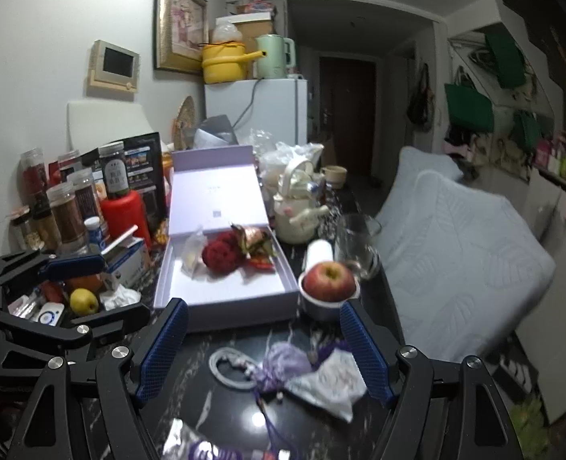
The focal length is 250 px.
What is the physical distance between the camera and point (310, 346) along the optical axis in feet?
1.08

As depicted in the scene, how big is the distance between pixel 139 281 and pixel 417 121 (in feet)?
7.70

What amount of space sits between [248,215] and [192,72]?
0.95 metres

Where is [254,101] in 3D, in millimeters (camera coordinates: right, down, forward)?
(-127, -616, 1071)

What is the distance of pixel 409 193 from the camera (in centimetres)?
87.4

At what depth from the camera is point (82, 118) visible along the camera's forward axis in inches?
17.88

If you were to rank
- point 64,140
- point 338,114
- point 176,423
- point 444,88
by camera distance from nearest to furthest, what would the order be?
point 176,423, point 64,140, point 444,88, point 338,114

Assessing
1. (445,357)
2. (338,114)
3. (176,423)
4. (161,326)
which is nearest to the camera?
(161,326)

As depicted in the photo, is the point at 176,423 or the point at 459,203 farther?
the point at 459,203

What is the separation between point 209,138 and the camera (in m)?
0.72

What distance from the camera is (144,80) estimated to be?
695mm

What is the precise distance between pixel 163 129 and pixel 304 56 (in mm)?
3311

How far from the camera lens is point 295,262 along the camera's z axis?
1.714ft

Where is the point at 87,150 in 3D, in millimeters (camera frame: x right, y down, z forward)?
(-520, -220, 484)

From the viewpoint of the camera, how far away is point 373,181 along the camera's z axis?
354.2 cm

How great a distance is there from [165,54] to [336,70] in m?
3.32

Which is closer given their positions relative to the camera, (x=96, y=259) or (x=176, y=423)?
(x=96, y=259)

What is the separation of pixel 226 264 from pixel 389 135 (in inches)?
137.49

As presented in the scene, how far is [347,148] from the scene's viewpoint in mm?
3743

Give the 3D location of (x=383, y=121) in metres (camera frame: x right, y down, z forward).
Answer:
(1.555, -1.630, 3.285)

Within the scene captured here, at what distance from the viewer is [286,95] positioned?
3.440ft

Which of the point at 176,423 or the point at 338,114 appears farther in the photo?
the point at 338,114

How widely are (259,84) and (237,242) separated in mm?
897
